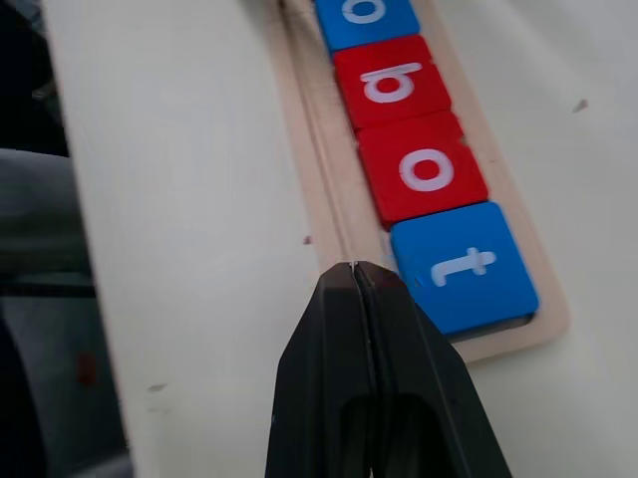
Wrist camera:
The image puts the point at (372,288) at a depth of 75 millimeters.
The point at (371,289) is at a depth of 75 millimeters.
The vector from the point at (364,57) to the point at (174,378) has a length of 119 millimeters.
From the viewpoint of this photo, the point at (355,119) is 120 millimeters away.
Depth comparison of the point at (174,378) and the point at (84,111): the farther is the point at (84,111).
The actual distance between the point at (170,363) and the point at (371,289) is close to 79 millimeters.
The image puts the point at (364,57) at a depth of 128 millimeters.
